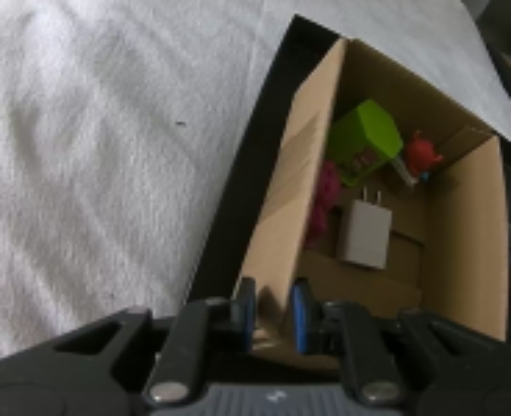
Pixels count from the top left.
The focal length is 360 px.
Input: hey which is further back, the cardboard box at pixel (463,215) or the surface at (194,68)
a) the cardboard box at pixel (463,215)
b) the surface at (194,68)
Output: b
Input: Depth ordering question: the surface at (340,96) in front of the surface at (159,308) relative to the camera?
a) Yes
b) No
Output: b
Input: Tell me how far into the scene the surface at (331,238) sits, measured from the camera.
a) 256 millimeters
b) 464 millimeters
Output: a
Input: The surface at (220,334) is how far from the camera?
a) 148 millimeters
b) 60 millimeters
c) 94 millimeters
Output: c
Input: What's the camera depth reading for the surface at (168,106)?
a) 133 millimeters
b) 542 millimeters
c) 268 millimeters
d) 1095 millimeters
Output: c
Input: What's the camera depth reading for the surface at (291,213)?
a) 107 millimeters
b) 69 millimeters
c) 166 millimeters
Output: c
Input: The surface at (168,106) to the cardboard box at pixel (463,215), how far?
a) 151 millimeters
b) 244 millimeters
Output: b
